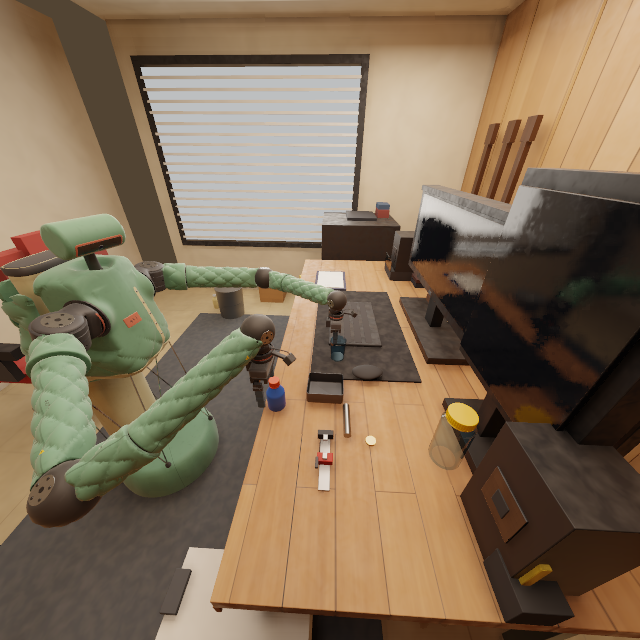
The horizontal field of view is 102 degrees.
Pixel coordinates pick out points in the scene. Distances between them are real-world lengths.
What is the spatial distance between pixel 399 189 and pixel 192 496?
327.6 cm

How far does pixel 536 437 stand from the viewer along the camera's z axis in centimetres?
54.8

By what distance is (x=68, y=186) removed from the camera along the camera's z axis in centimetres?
254.4

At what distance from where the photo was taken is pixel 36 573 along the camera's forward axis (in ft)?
3.808

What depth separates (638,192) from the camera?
17.46 inches

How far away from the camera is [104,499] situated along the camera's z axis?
1412 mm

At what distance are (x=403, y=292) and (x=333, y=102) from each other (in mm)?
2046

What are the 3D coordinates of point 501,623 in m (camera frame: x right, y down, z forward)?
(0.394, 0.659, 0.560)

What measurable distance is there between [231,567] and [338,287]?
158.6cm

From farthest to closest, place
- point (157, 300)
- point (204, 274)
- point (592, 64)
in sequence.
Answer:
point (157, 300) > point (592, 64) > point (204, 274)

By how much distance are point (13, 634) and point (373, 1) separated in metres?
4.164

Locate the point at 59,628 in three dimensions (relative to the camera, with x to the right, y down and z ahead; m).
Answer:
(-1.037, 1.228, 1.026)

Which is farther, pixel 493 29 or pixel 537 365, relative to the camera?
pixel 493 29

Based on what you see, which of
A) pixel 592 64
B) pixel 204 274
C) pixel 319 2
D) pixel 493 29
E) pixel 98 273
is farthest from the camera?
pixel 493 29

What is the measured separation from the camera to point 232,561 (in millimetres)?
641

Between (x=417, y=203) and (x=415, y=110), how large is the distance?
85.9 centimetres

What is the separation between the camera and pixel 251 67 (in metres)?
2.394

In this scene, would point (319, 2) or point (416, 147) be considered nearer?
point (319, 2)

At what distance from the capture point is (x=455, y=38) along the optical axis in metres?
2.258

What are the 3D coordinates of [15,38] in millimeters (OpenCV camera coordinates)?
(-2467, -2281, 2089)

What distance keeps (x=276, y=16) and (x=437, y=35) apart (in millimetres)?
1409

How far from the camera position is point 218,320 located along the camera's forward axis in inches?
116.24
